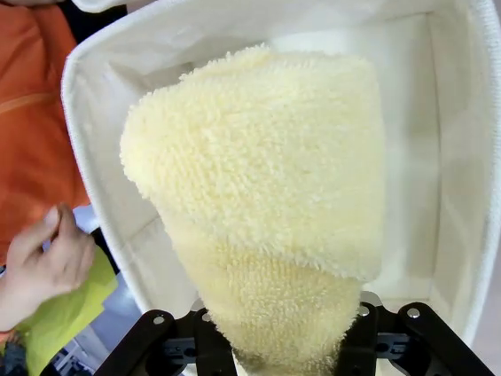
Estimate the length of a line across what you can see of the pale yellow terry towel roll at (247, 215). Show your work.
Real size ≈ 5.9 cm
Edges: (160, 215), (383, 215)
Size in pixels = 383 - 160 = 223 px
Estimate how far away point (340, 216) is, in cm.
7.9
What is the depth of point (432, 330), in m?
0.09
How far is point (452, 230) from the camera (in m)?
0.22
